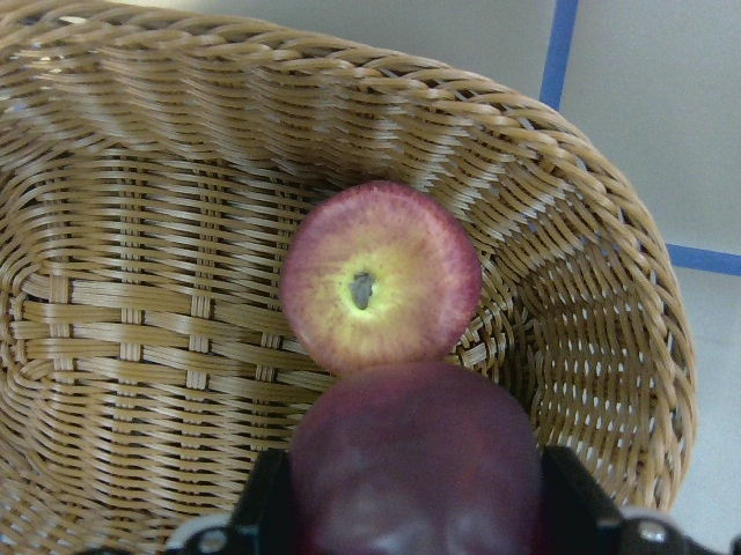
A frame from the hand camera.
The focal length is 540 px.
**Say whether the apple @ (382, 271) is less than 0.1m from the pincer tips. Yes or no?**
Yes

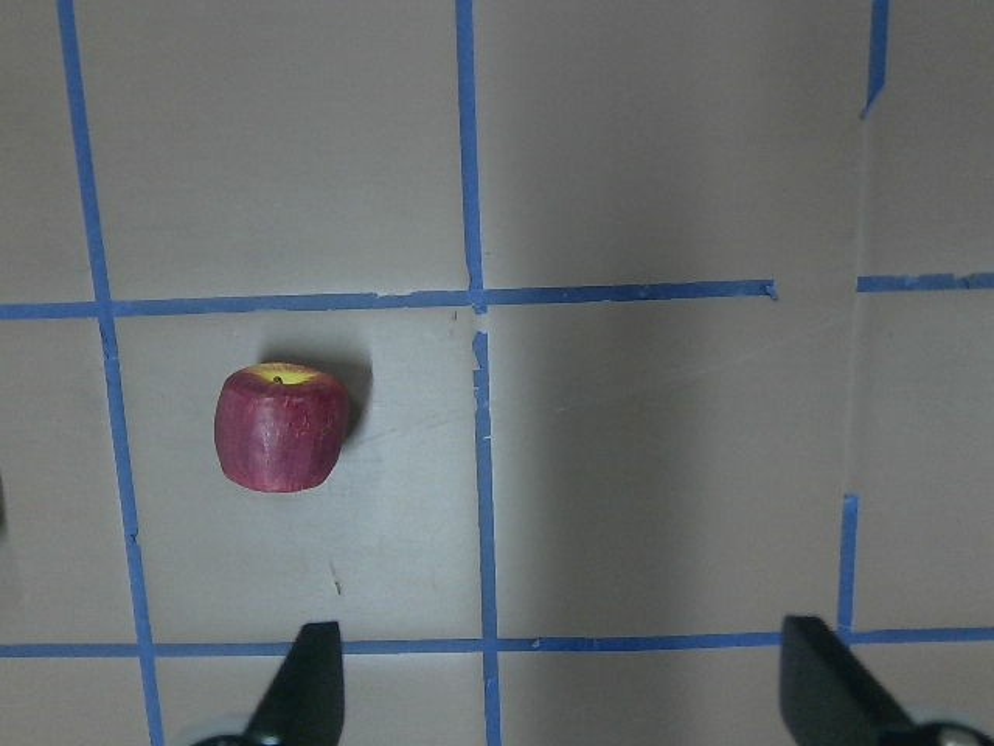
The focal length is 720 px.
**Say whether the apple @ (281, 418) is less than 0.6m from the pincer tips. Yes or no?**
Yes

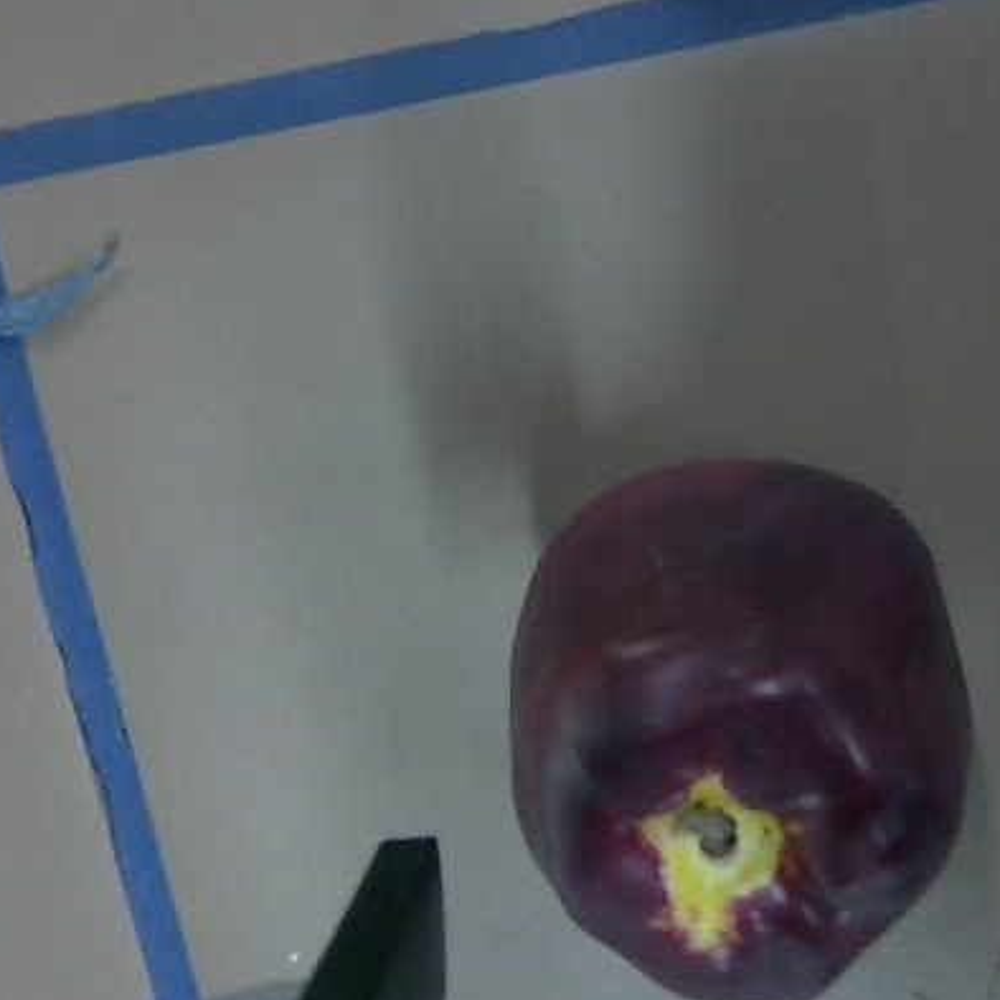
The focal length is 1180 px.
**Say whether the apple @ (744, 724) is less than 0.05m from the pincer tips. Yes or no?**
Yes

